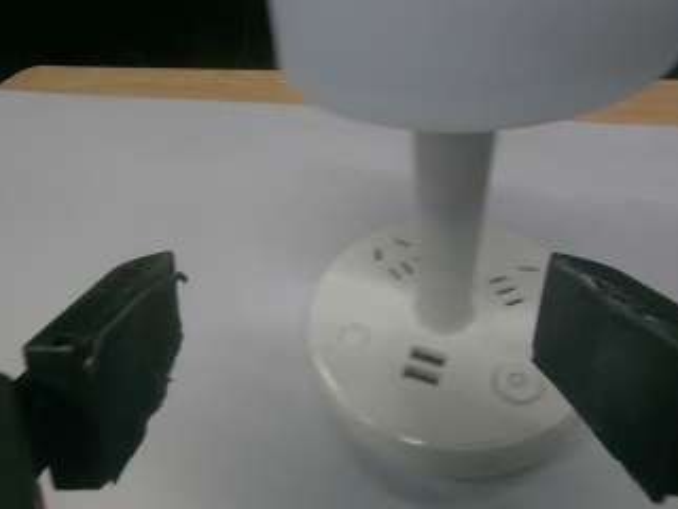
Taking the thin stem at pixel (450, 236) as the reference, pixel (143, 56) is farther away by 125 centimeters.
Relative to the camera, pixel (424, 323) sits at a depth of 19 centimeters.
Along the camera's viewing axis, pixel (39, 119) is 44 centimeters out.
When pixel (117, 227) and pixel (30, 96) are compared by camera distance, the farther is pixel (30, 96).
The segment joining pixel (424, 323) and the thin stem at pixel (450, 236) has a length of 5 centimeters.
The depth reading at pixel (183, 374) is 22 centimeters.
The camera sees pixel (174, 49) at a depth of 143 centimeters.
